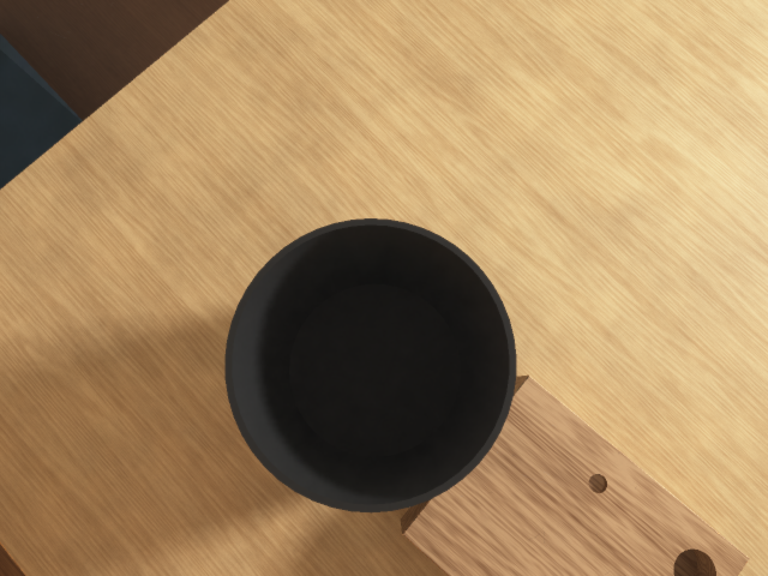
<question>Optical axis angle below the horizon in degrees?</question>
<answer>80 degrees</answer>
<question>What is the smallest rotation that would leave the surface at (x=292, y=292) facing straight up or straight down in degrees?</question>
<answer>86 degrees</answer>
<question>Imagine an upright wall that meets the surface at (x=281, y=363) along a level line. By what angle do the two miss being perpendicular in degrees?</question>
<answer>83 degrees</answer>
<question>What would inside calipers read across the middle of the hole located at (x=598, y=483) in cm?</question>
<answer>1 cm</answer>
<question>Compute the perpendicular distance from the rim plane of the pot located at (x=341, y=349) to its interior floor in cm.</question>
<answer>10 cm</answer>
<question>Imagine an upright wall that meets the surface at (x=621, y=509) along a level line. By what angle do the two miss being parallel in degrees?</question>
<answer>90 degrees</answer>
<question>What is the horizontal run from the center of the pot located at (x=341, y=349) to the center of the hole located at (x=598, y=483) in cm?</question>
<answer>13 cm</answer>
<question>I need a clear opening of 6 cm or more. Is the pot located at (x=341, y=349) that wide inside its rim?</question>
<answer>Yes</answer>
